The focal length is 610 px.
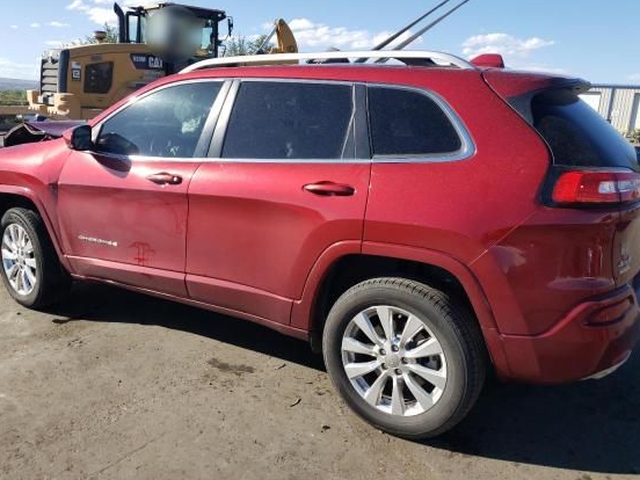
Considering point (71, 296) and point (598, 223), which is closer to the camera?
point (598, 223)

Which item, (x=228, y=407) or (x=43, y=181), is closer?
(x=228, y=407)

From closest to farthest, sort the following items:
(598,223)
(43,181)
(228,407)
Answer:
(598,223) → (228,407) → (43,181)

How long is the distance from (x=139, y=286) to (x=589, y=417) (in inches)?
111

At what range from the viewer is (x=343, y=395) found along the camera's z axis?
10.6ft

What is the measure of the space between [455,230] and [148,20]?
45.5 feet

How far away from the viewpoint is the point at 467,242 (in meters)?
2.74

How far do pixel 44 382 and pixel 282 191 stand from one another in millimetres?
1775

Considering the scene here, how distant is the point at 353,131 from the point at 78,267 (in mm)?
2340

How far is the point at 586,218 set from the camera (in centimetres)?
263

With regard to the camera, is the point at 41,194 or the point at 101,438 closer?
the point at 101,438

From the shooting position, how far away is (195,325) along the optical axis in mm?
4464

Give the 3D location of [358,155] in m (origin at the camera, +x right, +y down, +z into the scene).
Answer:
(0.20, -0.43, 3.12)

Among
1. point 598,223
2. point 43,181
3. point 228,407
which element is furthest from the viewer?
point 43,181

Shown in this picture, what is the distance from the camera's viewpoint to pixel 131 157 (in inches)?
155

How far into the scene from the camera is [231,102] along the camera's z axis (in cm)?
365

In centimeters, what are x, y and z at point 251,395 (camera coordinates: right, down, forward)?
(-39, 88, 344)

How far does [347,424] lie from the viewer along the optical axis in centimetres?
319

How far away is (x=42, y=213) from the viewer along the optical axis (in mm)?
4365

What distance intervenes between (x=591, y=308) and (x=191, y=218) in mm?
2217

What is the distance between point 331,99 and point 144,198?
1.37 meters

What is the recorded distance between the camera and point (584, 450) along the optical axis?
3.01 meters

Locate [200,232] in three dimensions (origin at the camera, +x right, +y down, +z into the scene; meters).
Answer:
(-0.72, -0.05, 3.62)
